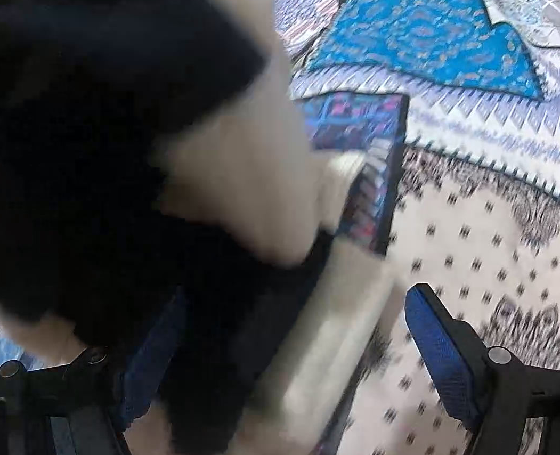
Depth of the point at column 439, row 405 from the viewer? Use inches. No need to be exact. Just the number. 6
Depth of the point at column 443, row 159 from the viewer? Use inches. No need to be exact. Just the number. 8
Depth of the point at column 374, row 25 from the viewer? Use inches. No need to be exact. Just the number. 15
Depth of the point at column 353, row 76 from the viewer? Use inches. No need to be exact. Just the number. 11
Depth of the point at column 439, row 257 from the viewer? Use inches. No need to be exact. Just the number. 7
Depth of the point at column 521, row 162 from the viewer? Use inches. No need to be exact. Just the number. 8
